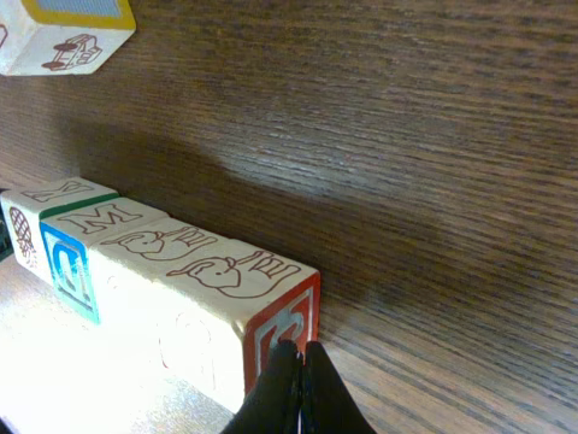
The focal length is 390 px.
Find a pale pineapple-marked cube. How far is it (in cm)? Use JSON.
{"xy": [31, 204], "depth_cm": 13.3}
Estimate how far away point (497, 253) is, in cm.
7.8
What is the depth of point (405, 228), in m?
0.087
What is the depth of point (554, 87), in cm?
6.4
